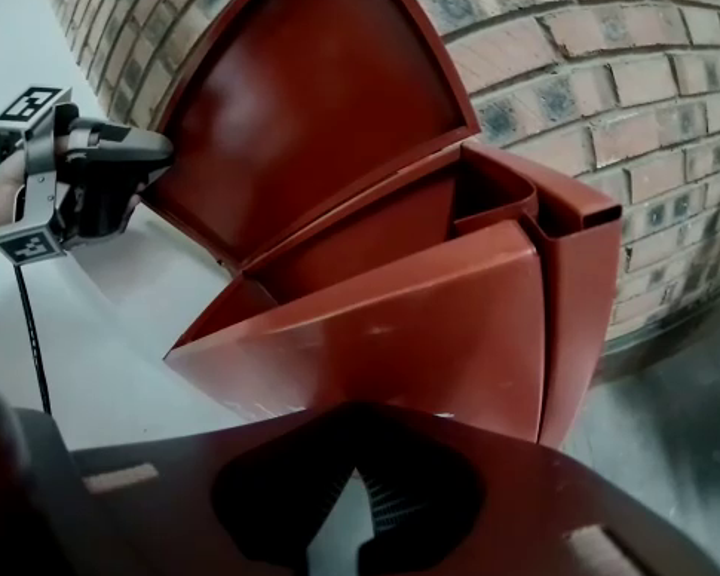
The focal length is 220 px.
What is the depth value of the red fire extinguisher box near column 392, row 319? Give it in m. Format: JSON
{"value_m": 0.061}
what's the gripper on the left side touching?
Looks like the edge of the raised red lid
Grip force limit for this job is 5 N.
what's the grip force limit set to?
5 N
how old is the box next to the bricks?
Can't tell its age from the photo
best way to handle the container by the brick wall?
Support the open lid by its edge and lower it slowly so it doesn't slam or pinch anything.
